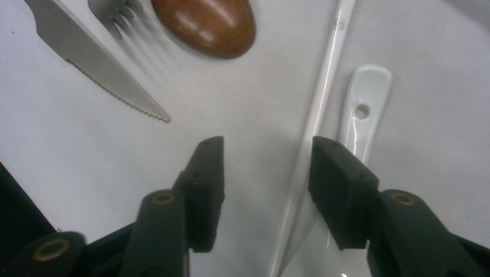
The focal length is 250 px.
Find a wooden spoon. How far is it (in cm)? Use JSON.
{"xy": [212, 24], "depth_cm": 11.9}
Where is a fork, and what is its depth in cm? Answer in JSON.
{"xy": [116, 12], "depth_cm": 13.9}
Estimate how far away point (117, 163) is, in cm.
13.8
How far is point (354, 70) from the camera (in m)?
0.118
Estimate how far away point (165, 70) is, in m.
0.134
